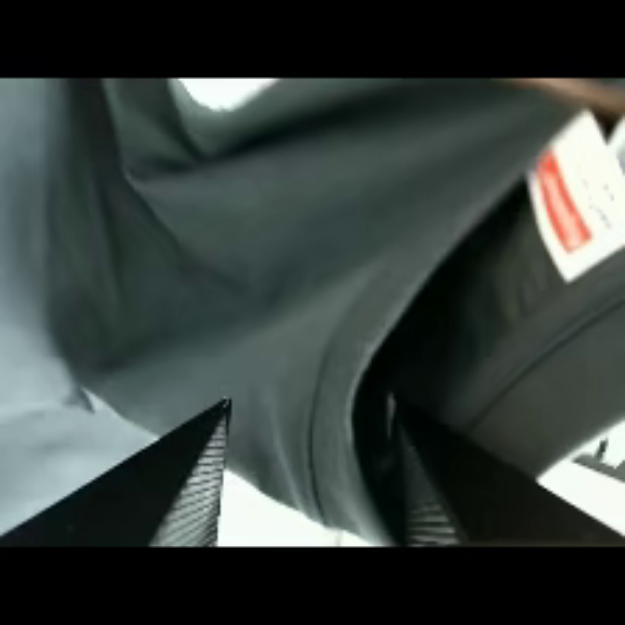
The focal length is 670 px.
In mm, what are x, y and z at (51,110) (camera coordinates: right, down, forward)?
(-86, -77, 242)

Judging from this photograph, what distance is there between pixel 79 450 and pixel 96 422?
0.049 feet

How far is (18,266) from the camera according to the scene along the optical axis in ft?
0.835

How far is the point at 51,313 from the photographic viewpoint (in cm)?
27.2

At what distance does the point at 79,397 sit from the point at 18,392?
0.029m

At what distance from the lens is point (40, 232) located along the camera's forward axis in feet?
0.844

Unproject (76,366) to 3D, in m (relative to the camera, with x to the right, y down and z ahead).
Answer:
(-0.091, 0.019, 0.284)

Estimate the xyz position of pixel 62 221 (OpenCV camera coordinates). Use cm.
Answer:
(-8.9, -4.0, 26.2)

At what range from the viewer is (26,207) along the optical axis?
249mm

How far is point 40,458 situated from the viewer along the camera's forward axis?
0.294 m

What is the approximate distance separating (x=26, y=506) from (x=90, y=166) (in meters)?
0.151

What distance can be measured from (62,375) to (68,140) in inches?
3.84

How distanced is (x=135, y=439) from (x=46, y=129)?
152 mm

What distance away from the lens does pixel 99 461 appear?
12.46 inches

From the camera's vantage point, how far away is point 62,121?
24.5 centimetres

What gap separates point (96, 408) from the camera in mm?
304

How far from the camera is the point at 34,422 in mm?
286

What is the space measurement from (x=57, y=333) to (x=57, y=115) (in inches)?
3.42
